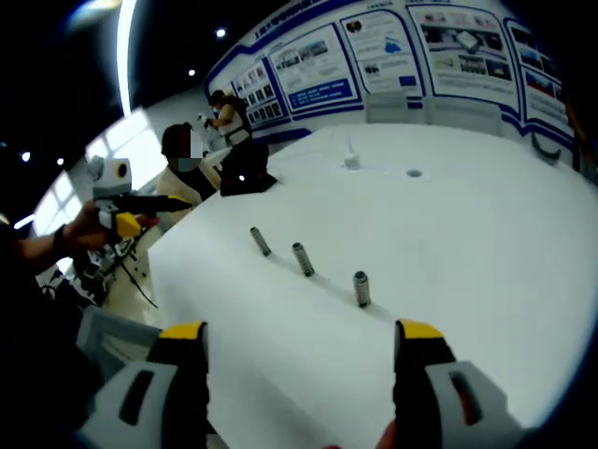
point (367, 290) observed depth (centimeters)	19.6
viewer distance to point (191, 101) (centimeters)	318.0
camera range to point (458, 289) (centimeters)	17.5
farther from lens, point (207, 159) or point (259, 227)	point (207, 159)
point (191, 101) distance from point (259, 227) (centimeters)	470.1
